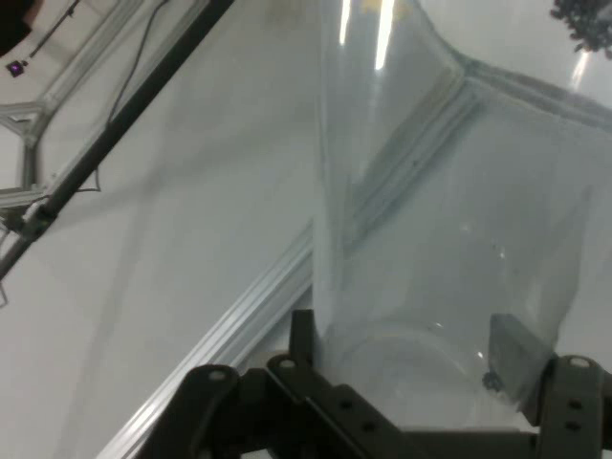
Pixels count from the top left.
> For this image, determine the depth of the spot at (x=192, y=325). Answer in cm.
126.3 centimetres
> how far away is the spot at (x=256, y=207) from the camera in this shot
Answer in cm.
133.1 centimetres
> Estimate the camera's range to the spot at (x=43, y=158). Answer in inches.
123.2 inches
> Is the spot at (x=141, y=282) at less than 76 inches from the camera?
Yes
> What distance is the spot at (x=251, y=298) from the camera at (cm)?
104.2 centimetres
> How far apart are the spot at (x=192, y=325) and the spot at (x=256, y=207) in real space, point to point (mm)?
300 millimetres
